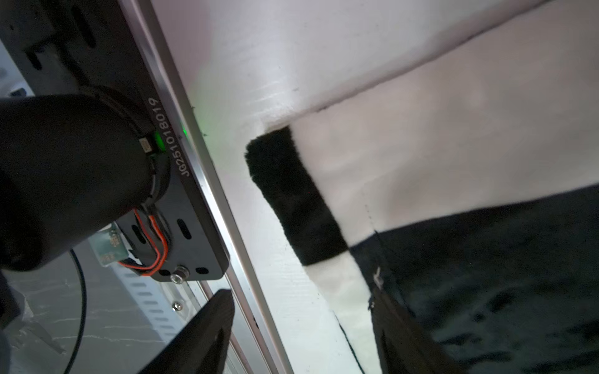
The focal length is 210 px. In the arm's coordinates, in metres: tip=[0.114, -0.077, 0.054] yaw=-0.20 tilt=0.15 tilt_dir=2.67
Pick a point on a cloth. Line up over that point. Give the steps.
Cloth: at (435, 181)
Spot straight below the gripper: (307, 247)
Gap right in the image ~ 0.066 m
Gap up in the image ~ 0.041 m
Image right, in the arm's axes = (cos(yaw), sin(yaw)) = (cos(-0.20), sin(-0.20)) = (0.980, -0.199)
Image up, in the arm's axes = (-sin(yaw), cos(yaw)) = (0.199, 0.980)
Move = gap right * image right + gap up * image up = 0.066 * (0.980, -0.199) + 0.041 * (0.199, 0.980) = (0.073, 0.027) m
Goal = tip + move = (0.114, -0.077) + (0.073, 0.027) = (0.187, -0.050) m
Length of the move = sqrt(0.073**2 + 0.027**2) = 0.078 m
Already lined up (within 0.02 m)? 0.078 >= 0.02, so no
